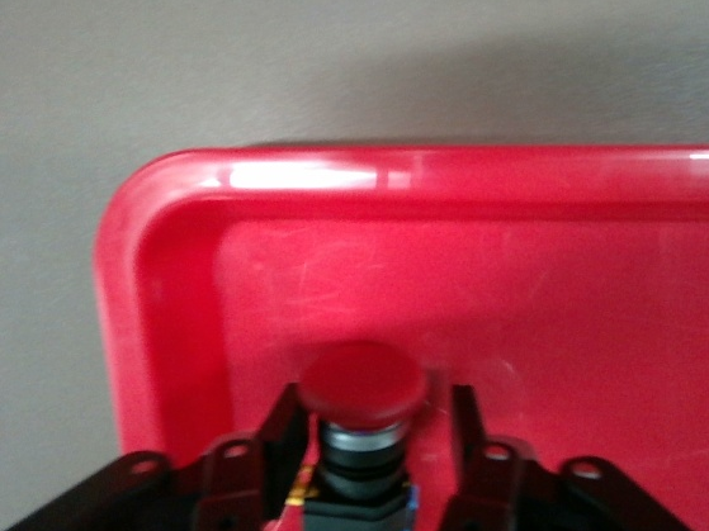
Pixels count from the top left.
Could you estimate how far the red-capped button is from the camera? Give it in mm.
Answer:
141 millimetres
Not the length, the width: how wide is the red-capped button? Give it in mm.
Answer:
37 millimetres
